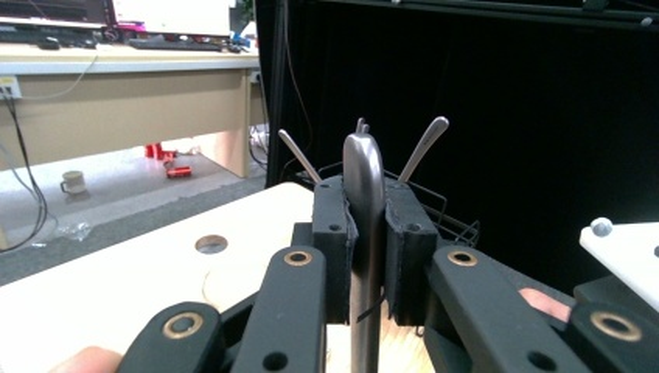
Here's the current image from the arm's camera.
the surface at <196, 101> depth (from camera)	1.7 m
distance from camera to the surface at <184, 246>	0.5 m
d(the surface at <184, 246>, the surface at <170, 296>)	0.1 m
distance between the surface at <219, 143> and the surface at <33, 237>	1.1 m
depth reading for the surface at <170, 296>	0.4 m
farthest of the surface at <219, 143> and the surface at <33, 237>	the surface at <219, 143>
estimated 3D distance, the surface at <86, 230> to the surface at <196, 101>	0.8 m
